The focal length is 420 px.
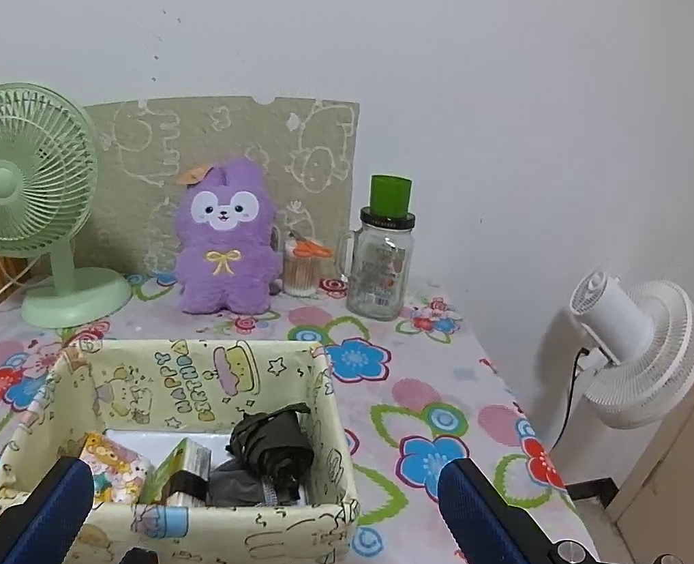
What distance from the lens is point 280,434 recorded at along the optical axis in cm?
23.3

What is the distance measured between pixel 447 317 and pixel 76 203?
507 mm

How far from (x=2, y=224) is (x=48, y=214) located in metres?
0.058

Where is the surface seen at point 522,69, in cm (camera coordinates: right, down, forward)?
(30.8, -35.9, 60.0)

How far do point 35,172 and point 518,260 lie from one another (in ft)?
2.459

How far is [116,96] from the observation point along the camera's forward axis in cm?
51.9

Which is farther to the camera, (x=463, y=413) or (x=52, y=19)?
(x=52, y=19)

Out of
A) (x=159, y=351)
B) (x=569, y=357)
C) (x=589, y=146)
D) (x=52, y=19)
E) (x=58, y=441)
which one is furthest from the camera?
(x=569, y=357)

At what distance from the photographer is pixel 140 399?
0.938 ft

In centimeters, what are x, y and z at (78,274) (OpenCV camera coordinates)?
(-40.6, -2.3, 55.0)

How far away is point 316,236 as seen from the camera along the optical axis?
0.660m

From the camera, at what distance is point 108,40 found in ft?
1.576

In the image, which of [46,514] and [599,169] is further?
[599,169]

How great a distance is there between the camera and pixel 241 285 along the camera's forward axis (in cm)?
51.9

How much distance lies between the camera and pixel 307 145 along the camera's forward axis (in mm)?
603

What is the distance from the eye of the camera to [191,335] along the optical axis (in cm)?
47.2

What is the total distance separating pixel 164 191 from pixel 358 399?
0.428 m

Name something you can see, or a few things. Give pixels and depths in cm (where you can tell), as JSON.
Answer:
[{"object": "white fan", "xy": [637, 346]}, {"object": "yellow cartoon box", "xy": [200, 530], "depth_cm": 15.7}, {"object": "flowery table", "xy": [439, 421], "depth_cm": 38.7}, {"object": "crumpled black bag", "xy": [272, 438], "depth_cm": 22.9}, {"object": "green tissue pack", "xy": [176, 468], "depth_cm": 22.3}]
